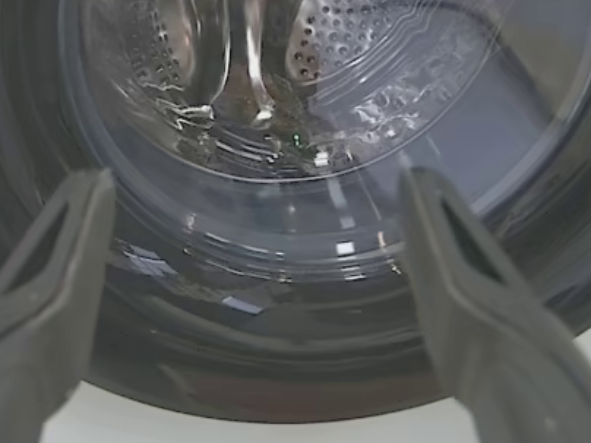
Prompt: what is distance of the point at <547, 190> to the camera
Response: ~449 millimeters.

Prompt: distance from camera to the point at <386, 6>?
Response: ~394 millimeters.

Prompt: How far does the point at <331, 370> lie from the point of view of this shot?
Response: ~462 millimeters.

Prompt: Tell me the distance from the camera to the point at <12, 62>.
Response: ~330 millimeters.

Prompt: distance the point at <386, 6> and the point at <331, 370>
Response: ~224 millimeters.

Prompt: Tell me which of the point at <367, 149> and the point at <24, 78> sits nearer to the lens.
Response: The point at <24, 78>.

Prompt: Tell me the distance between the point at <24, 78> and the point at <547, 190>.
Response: ~313 millimeters.

